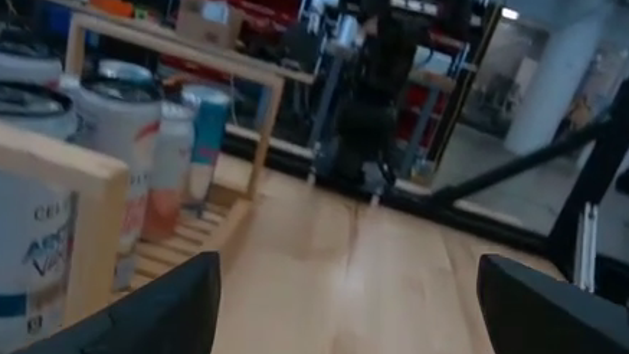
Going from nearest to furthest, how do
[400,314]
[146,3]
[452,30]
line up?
[400,314] → [452,30] → [146,3]

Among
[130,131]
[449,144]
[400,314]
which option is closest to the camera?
[130,131]

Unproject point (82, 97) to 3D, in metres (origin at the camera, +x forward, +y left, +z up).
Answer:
(0.301, 0.149, 0.051)

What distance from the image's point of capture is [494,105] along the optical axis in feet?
12.801

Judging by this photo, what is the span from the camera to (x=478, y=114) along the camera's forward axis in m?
3.940

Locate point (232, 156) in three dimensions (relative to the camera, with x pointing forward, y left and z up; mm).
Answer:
(764, 134, 33)

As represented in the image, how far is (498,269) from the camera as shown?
0.320 ft

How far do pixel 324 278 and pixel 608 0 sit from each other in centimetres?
428.0

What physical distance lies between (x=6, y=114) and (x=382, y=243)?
18.58 inches

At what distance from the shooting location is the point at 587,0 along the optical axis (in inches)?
147.97

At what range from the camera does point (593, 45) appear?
3.755 m

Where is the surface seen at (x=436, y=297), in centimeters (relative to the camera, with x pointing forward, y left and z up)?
(51.8, -13.8, -13.6)

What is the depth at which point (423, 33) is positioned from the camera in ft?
1.907

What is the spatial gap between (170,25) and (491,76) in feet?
8.327

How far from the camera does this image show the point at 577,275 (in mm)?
678

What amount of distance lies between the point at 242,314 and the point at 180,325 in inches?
12.69

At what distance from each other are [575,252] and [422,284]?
1.115 feet

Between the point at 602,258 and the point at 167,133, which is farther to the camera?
the point at 602,258

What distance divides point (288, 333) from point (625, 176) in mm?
649

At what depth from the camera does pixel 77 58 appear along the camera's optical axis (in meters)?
0.539

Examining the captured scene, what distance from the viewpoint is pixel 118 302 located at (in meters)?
0.076

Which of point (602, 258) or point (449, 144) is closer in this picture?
point (602, 258)

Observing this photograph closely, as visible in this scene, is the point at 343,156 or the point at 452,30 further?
the point at 343,156
